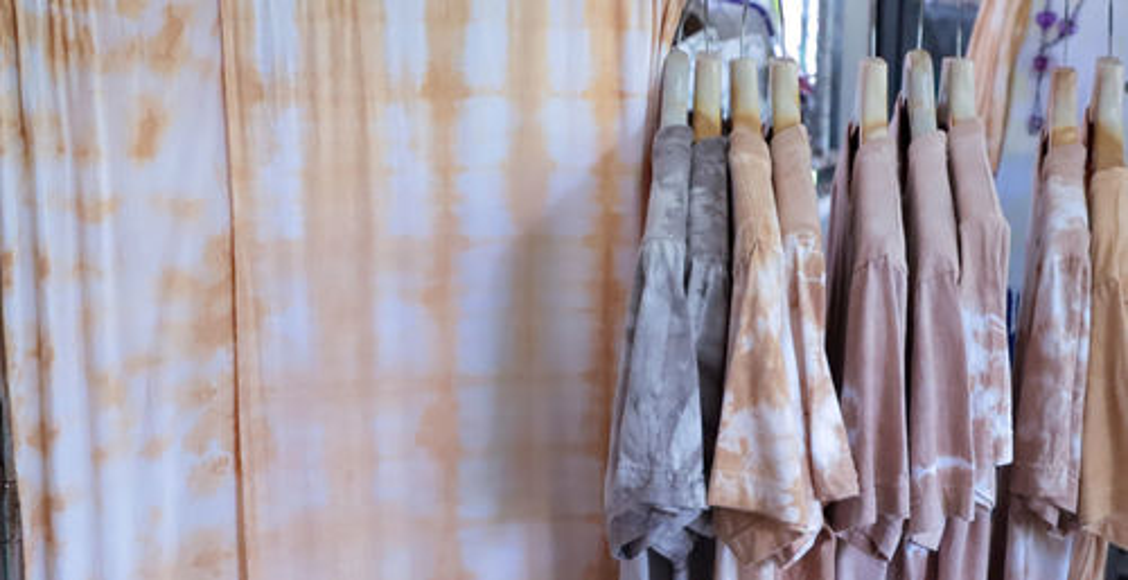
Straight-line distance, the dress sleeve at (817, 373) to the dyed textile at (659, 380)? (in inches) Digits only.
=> 6.2
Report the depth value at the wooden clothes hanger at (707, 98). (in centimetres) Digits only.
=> 132.2
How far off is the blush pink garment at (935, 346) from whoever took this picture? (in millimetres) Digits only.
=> 1232
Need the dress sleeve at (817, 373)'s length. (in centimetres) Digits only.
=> 26.5
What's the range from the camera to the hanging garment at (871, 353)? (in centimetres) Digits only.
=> 122.0
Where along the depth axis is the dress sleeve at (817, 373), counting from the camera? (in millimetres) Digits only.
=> 1195
